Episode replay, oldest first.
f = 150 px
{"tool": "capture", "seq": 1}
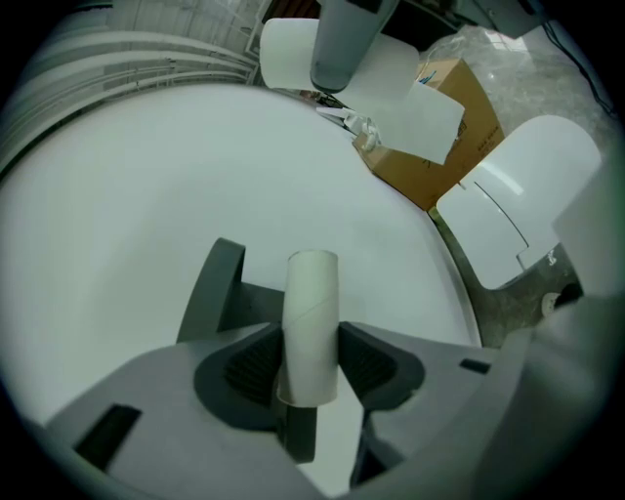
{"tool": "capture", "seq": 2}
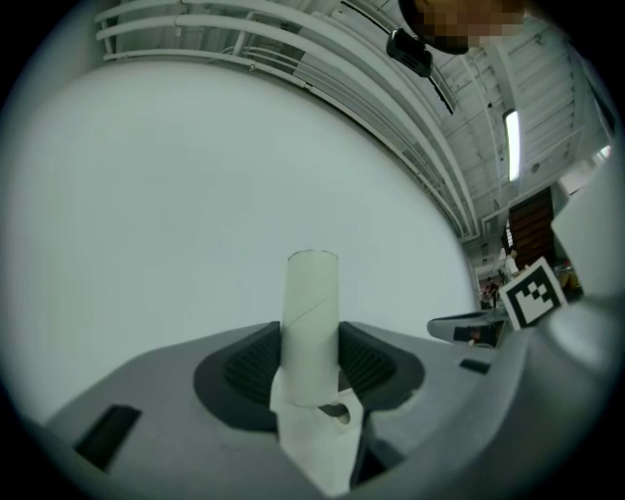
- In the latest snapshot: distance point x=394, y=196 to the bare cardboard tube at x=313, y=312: 91 centimetres.
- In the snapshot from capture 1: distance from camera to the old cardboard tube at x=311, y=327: 9 centimetres.
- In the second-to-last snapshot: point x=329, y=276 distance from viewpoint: 10 centimetres.
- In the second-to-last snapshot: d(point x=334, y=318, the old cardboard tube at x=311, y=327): 2 centimetres.
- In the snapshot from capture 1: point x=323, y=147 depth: 58 centimetres.
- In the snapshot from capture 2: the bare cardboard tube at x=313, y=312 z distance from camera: 10 centimetres.
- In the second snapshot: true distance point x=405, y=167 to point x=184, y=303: 200 centimetres.
